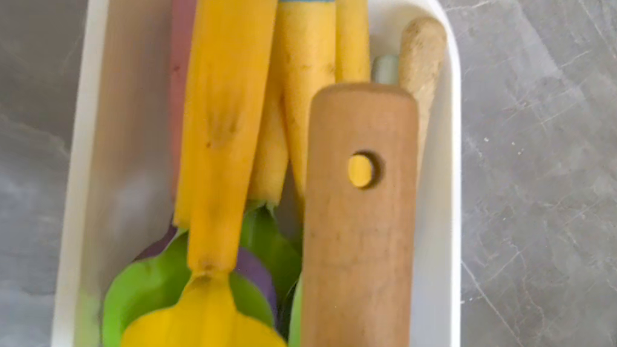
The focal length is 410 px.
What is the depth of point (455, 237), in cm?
19.8
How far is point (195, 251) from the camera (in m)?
0.141
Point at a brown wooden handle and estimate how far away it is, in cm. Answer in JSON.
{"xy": [360, 222], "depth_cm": 7.3}
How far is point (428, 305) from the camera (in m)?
0.207
